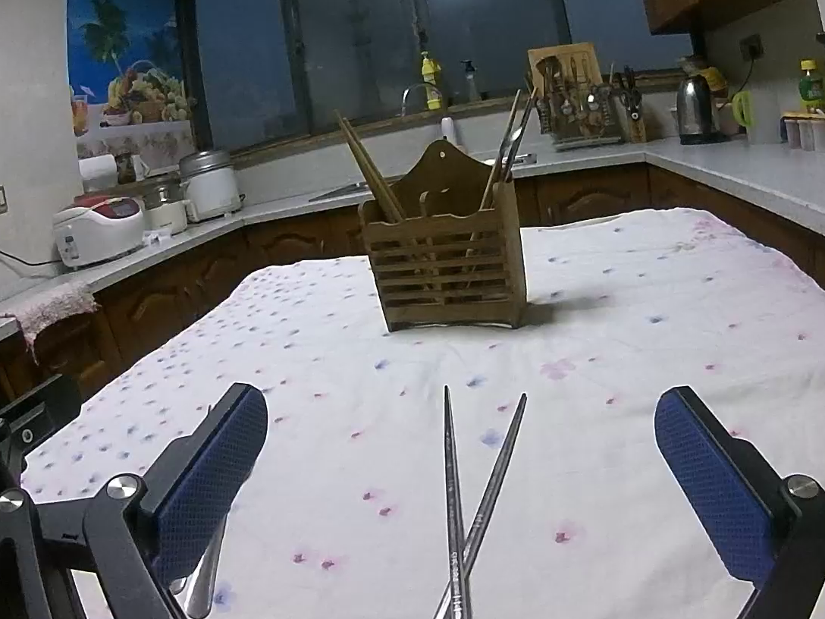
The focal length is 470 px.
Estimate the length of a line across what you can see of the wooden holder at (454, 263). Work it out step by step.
Real span ≈ 19.2 cm
Edges: (431, 144), (450, 323)
Apparent span = √((450 − 431)² + (323 − 144)²) = 180 px
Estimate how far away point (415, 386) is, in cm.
36.6
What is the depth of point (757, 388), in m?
0.26
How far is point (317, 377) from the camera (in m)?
0.41
